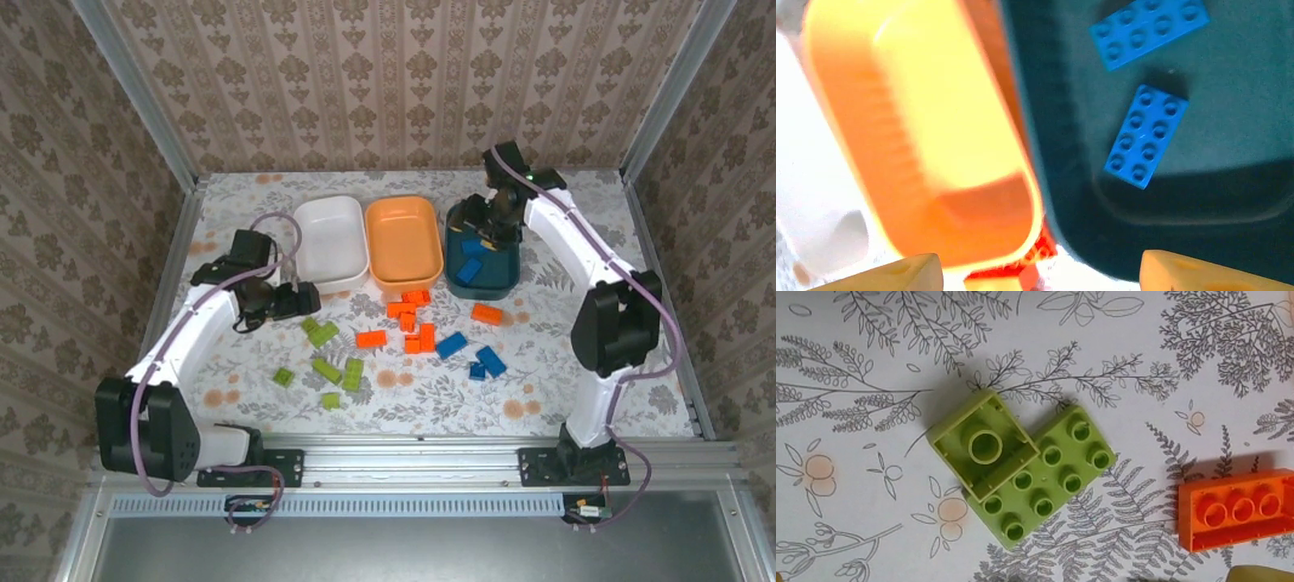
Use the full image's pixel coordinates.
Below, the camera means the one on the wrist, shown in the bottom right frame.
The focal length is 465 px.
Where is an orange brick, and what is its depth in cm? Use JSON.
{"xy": [1238, 509], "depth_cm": 23.1}
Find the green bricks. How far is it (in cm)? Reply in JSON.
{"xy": [1025, 472], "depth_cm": 19.1}
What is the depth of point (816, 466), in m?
0.185
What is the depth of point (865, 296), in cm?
17.9
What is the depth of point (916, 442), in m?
0.193
